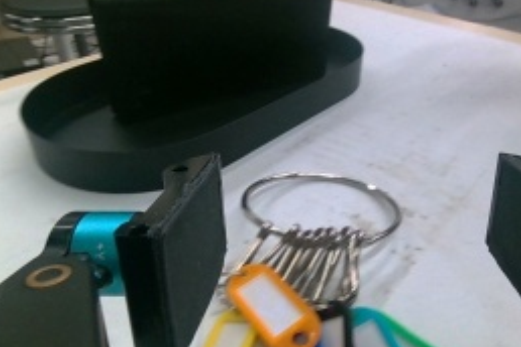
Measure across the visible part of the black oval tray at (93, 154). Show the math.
True size ~ 23.7 cm
Opposite edges: (30, 138), (350, 94)
Apparent size = sqrt((350 - 30)**2 + (138 - 94)**2) = 323 px
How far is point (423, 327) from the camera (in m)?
0.193
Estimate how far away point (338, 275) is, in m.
0.193
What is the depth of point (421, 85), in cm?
41.4
